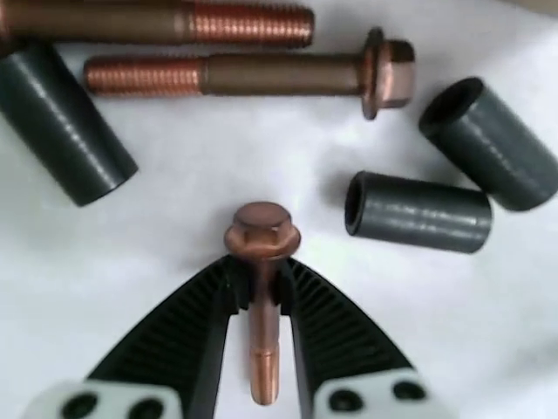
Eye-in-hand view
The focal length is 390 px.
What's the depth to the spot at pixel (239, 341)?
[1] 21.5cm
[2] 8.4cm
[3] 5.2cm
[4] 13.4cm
4
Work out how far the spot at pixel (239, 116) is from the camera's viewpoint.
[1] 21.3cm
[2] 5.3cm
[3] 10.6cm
3
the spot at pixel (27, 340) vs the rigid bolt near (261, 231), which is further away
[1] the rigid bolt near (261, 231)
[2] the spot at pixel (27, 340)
2
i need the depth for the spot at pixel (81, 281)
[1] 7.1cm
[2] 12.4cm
2
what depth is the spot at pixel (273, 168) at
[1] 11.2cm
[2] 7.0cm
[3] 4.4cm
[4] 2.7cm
1
